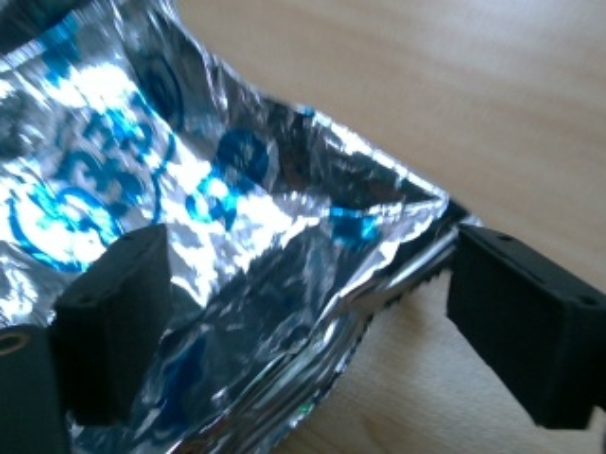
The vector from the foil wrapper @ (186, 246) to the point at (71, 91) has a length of 6.3 cm.
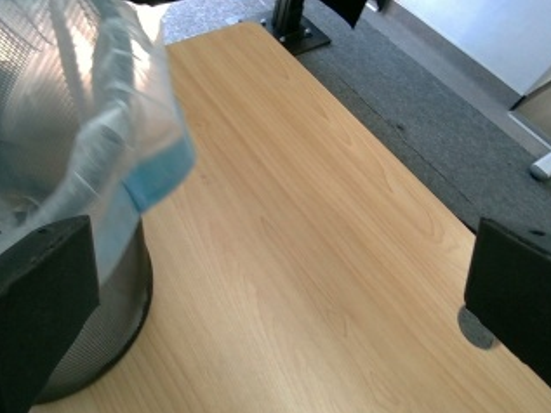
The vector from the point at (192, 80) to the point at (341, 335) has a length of 40.0 cm.
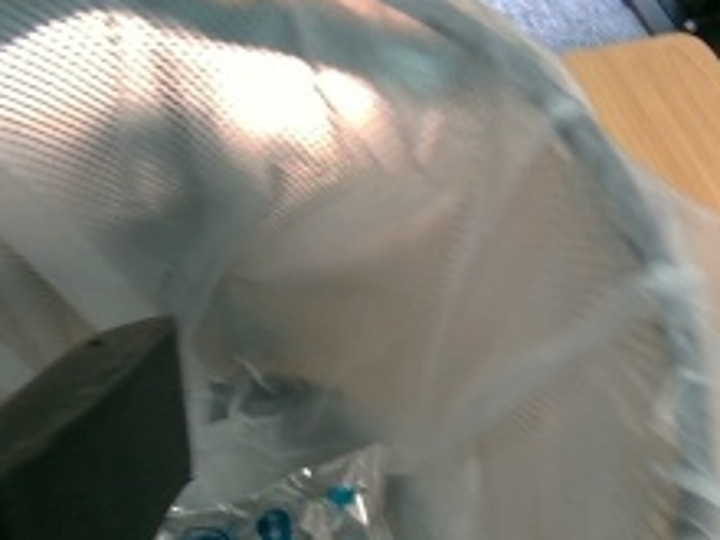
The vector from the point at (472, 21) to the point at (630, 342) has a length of 8.8 cm.
